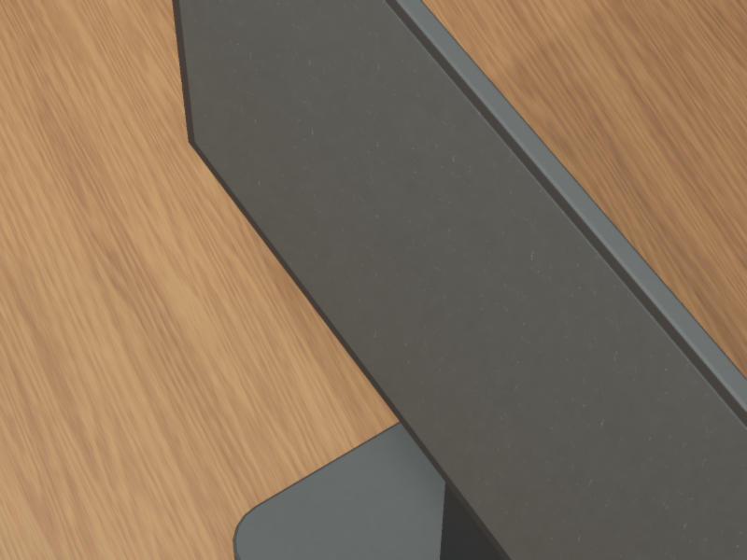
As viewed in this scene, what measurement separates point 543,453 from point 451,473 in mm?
134

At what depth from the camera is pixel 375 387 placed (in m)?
1.087

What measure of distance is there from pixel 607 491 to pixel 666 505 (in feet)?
0.165

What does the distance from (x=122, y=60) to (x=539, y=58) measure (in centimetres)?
25.8

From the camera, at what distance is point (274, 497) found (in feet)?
3.923

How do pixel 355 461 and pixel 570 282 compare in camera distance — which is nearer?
pixel 570 282

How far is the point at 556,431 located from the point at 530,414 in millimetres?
21

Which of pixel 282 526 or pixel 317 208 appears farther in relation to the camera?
pixel 282 526

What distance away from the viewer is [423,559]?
3.861 ft

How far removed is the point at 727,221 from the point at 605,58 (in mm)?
138

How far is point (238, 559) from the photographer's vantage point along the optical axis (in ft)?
3.863

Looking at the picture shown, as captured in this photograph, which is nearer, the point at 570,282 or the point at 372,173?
the point at 570,282

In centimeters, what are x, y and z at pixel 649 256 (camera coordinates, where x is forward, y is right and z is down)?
(129.0, 16.2, -1.4)

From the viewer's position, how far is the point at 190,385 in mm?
1243

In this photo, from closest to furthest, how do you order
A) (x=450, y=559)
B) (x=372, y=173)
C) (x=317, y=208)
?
(x=372, y=173)
(x=317, y=208)
(x=450, y=559)

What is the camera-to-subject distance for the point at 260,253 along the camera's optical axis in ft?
4.232

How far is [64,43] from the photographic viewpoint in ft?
4.496

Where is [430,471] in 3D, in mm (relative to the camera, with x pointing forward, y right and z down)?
(1204, 31, 105)

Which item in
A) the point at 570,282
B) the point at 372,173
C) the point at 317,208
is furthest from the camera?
the point at 317,208

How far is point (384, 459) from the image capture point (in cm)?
120.8

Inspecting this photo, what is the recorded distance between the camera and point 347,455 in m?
1.210

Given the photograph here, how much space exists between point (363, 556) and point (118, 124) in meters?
0.327

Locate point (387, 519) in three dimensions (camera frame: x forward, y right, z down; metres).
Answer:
(1.189, 0.007, 0.129)
